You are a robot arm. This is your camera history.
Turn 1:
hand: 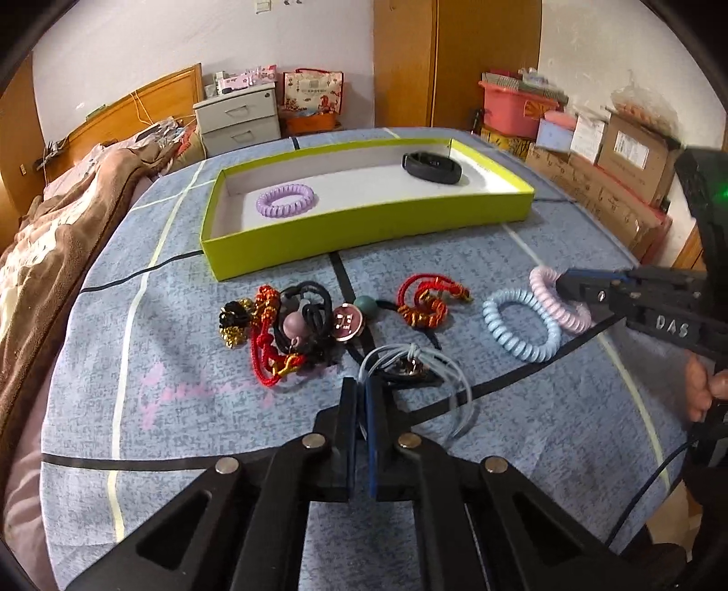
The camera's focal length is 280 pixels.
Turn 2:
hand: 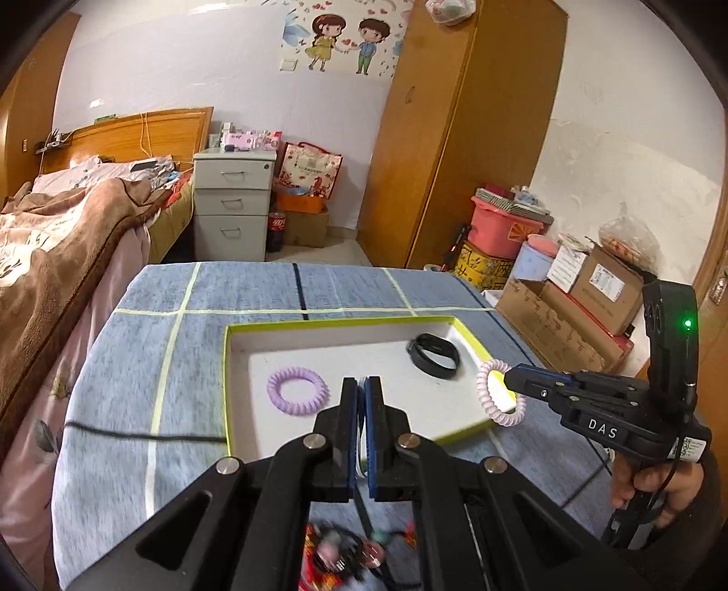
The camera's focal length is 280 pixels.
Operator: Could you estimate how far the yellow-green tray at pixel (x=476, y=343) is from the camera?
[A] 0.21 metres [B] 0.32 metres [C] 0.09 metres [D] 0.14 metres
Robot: [B]
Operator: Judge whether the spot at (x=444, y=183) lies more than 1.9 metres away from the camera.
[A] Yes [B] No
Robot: [B]
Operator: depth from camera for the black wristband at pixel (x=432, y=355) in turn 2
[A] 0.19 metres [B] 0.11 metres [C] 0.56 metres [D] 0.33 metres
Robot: [D]
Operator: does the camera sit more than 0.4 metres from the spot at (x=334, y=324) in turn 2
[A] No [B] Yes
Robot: [A]
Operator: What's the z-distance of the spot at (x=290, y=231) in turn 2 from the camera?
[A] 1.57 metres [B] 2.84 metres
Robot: [A]
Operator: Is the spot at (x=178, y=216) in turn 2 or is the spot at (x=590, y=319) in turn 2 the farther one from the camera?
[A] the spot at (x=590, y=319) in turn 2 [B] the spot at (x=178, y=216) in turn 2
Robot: [B]
